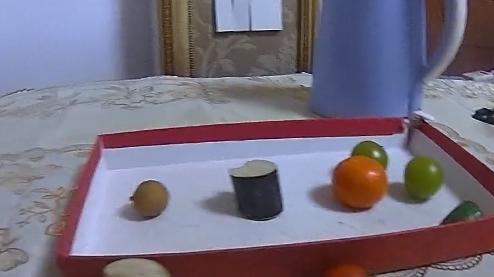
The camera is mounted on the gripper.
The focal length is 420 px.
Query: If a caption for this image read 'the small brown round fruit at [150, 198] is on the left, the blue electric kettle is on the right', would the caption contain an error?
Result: no
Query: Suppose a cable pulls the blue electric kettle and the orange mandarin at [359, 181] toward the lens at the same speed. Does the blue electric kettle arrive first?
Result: no
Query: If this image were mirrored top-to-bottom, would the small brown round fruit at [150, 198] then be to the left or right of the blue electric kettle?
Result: left
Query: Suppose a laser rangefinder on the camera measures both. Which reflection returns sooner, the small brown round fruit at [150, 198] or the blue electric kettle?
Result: the small brown round fruit
